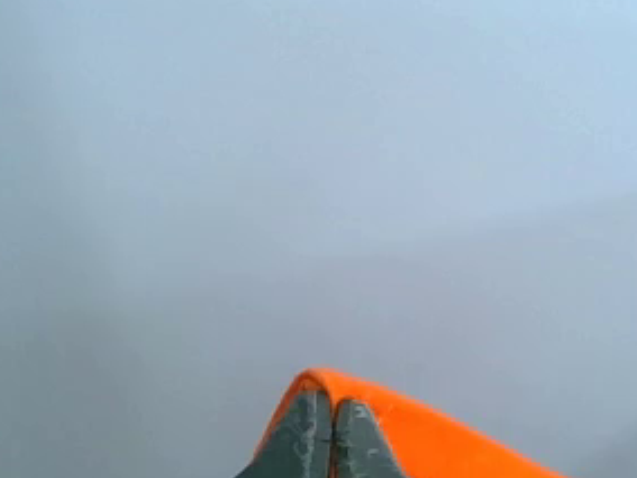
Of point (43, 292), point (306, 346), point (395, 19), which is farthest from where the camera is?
point (306, 346)

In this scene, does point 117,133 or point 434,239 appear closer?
point 117,133

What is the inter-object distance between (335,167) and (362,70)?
77mm

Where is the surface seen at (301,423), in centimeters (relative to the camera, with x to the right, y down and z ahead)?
(-0.2, 2.7, 12.6)

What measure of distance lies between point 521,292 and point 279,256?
0.222 metres

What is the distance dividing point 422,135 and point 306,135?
0.090 meters

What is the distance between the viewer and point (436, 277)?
743 mm

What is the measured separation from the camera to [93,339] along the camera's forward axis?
719 millimetres

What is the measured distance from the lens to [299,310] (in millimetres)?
738

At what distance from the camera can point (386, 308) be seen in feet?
2.465

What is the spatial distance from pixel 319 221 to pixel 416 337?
15.3 centimetres

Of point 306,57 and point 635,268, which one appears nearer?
point 306,57

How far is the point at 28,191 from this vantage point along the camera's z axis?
64.6 cm

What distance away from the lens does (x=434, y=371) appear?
0.797 metres

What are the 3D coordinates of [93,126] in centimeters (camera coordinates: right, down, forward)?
(-15.8, -7.8, 62.9)

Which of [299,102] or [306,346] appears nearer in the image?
[299,102]

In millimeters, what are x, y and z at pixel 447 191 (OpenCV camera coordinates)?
(103, -37, 702)

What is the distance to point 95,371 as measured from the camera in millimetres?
735

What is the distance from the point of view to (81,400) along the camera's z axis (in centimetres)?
74.8

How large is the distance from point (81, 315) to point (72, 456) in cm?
15.6

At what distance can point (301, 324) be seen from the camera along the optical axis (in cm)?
74.5

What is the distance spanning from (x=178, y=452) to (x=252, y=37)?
389mm

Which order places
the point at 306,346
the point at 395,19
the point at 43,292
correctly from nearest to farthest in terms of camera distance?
1. the point at 395,19
2. the point at 43,292
3. the point at 306,346
